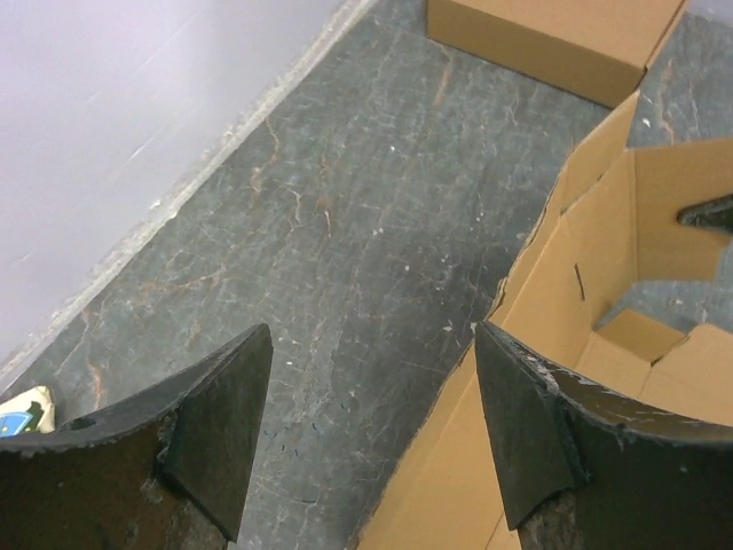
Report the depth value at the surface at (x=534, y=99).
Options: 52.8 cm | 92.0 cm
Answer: 52.8 cm
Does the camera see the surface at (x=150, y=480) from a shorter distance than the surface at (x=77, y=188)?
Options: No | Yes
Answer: Yes
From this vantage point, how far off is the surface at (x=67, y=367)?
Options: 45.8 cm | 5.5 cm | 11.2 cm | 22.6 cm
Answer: 45.8 cm
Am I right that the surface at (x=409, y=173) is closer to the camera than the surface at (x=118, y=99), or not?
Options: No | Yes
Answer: No
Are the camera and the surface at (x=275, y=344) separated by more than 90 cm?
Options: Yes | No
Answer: No
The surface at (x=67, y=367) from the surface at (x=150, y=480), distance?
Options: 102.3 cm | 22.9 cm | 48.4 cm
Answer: 48.4 cm
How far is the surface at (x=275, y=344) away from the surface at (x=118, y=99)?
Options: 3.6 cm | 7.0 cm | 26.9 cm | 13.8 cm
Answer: 26.9 cm
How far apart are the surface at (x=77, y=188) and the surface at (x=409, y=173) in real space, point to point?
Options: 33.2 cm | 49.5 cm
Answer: 33.2 cm
